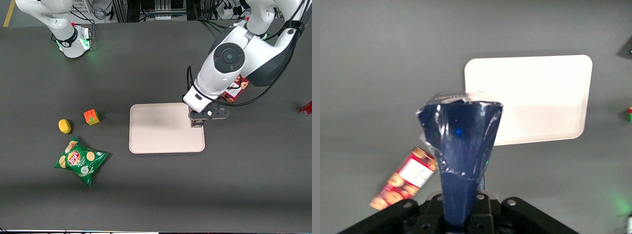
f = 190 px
From this vantage point, how far off is the tray at [539, 97]? I need it in m. Number only.
0.512
I'd like the distance from the camera to the point at [458, 205]. I need it in m. Number only.
0.090
Could you estimate how far the point at [392, 65] is from the camera? I need it in m. Number only.
0.436
Distance between the point at [596, 81] and the tray at [539, 97] please
I need it in m. Number only.
0.167
Give me the depth of the point at [596, 81]. I need it in m. Number only.
0.520
Give me the range from the camera to the point at [445, 53]. I need it in m. Number only.
0.444
How far is the point at [519, 44] located from the point at [458, 205]? I need it in m. Number only.
0.449
Any idea how far the point at [445, 53] is from the point at [392, 65]? I need it in m. Number only.
0.128
